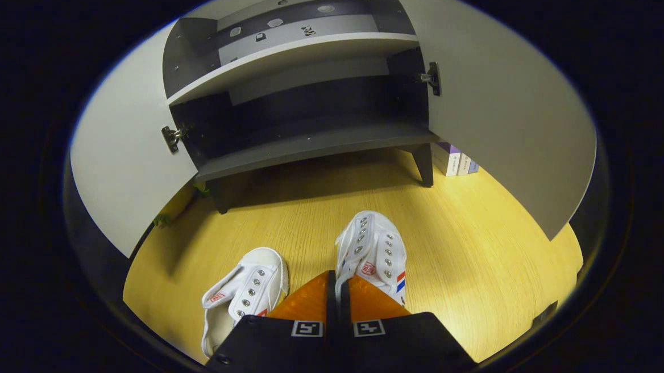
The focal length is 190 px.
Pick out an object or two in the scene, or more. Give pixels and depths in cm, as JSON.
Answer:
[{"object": "cabinet", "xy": [312, 145], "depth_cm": 28.3}]

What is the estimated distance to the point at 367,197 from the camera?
1.128 ft

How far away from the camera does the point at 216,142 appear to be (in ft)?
1.271

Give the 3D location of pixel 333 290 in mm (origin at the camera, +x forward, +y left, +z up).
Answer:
(108, -1, -83)

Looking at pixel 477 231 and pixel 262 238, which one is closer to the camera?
pixel 477 231

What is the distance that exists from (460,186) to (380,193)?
7.23 inches

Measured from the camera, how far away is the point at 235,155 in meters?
0.331

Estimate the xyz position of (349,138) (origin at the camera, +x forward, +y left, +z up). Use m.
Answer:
(0.277, -0.027, 0.086)

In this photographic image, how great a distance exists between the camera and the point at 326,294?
0.103 m

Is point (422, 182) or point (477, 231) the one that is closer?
point (477, 231)

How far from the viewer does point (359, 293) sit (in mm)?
102

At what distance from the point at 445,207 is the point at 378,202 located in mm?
129

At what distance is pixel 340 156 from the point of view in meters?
0.503

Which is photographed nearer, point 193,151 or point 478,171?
point 193,151

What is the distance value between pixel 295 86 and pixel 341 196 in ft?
1.314

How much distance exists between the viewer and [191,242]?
0.303 metres

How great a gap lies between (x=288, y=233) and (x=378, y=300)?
0.234m

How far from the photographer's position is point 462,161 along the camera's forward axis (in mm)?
322
